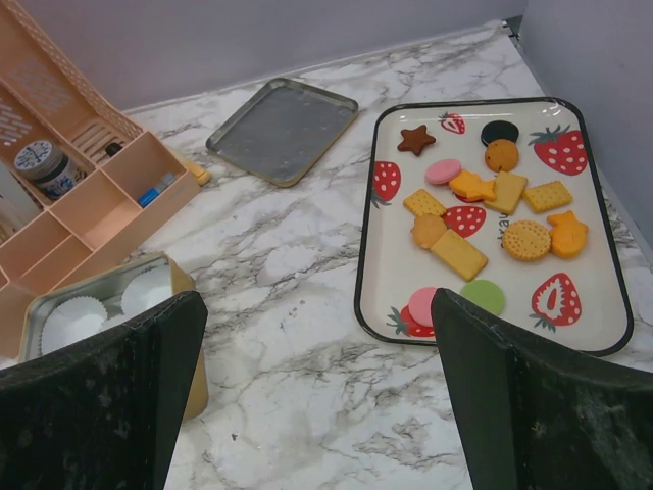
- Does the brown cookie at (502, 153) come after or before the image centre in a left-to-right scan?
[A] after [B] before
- A
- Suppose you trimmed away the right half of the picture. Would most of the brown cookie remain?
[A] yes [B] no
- B
